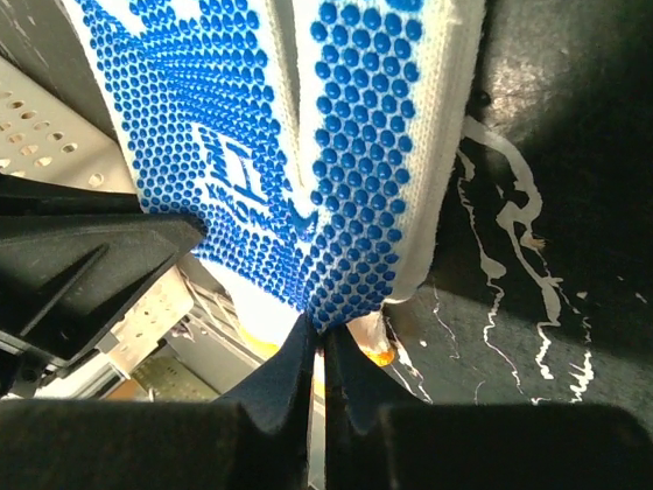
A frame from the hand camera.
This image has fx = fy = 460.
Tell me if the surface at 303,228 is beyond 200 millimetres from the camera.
no
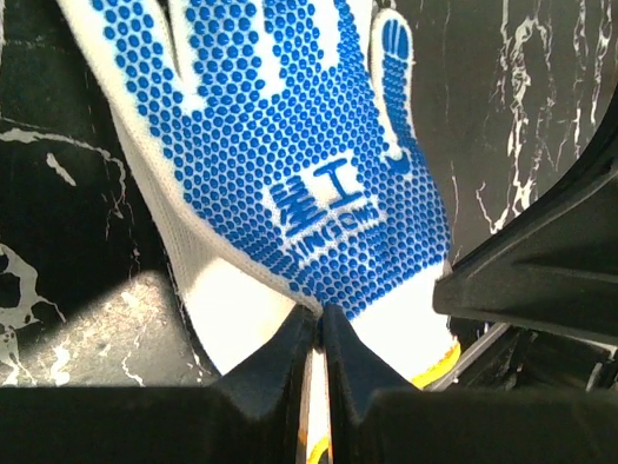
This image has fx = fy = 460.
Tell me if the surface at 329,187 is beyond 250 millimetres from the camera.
no
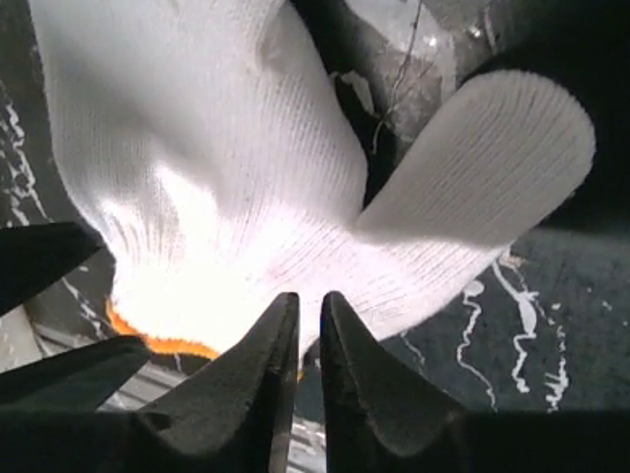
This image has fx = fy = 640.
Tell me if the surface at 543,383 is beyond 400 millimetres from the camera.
no
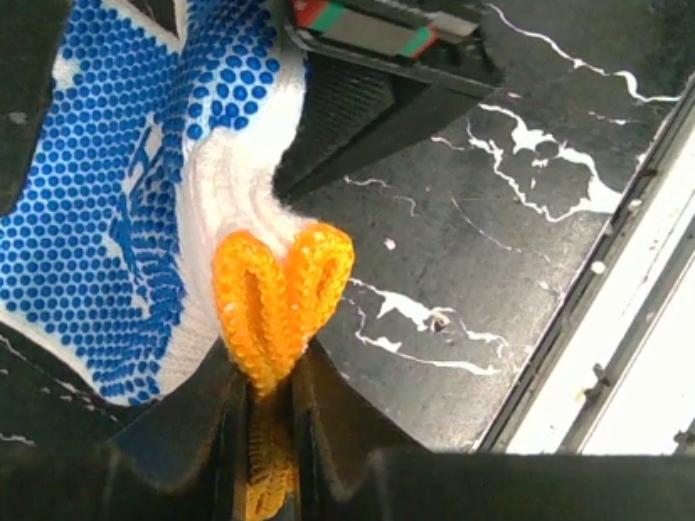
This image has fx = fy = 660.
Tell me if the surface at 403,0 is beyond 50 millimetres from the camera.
yes
